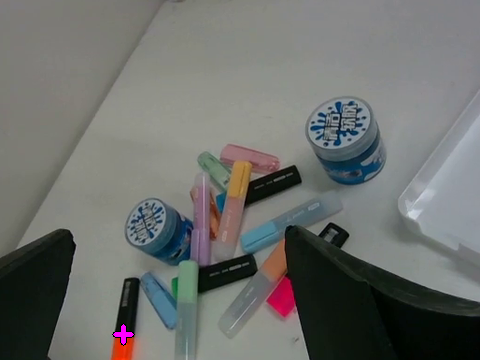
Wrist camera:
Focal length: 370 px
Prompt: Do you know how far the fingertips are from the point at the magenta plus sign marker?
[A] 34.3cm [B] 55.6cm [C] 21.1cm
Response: [A]

